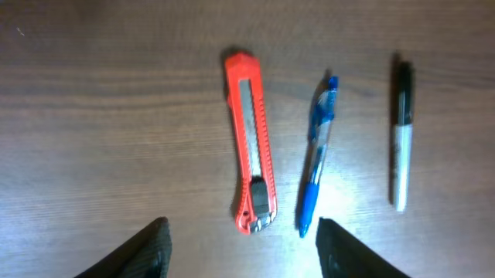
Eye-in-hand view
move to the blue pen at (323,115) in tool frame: 2 in right, 0 in up, 5 in forward
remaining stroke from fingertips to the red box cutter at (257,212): 4 in
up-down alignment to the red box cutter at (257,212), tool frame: 3 in down
